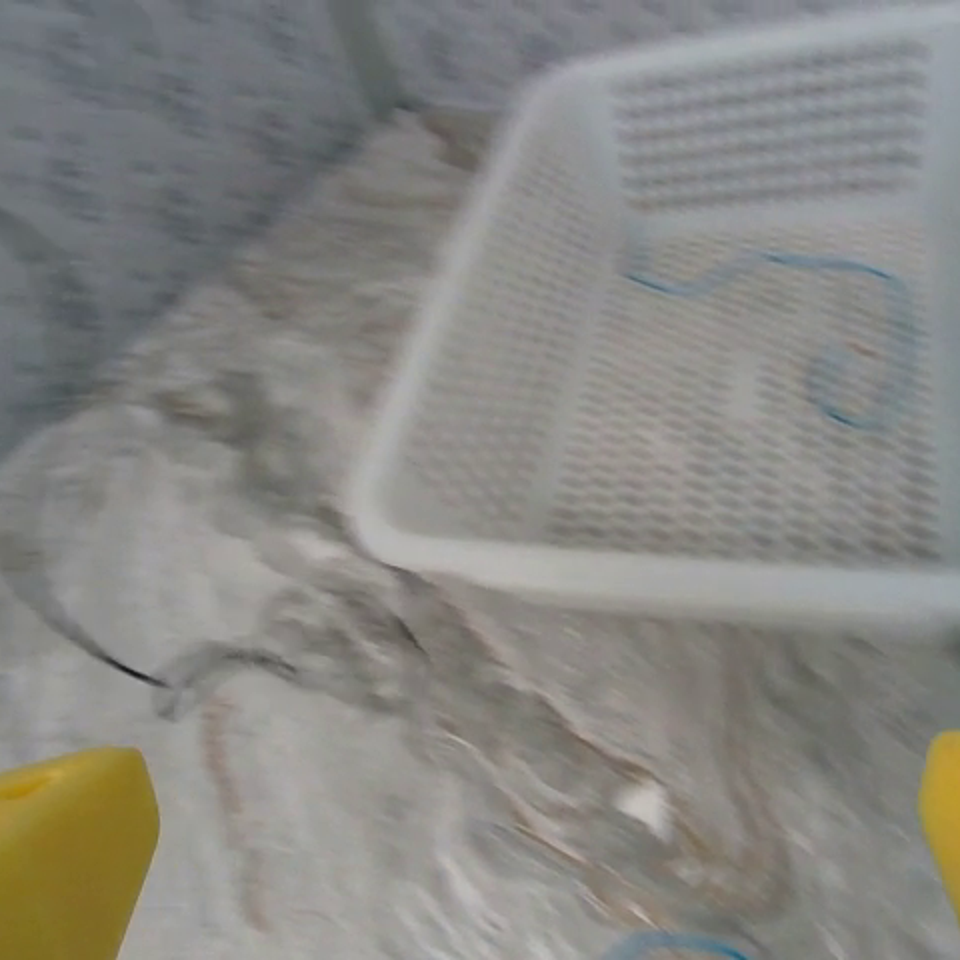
Relative to my fingertips, how far to the side is the white basket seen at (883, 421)? I'd say 16.8 centimeters to the right.
how far ahead along the gripper direction is the white basket I'd say 27.6 centimeters.
